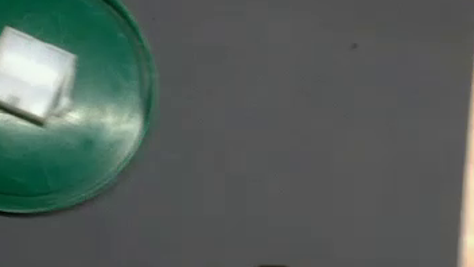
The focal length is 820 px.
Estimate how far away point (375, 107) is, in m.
0.305
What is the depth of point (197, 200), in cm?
28.8
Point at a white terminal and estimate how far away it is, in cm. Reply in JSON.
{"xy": [24, 74], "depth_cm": 28.2}
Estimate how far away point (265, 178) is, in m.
0.294
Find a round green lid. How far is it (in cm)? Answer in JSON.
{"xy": [4, 158], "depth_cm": 27.7}
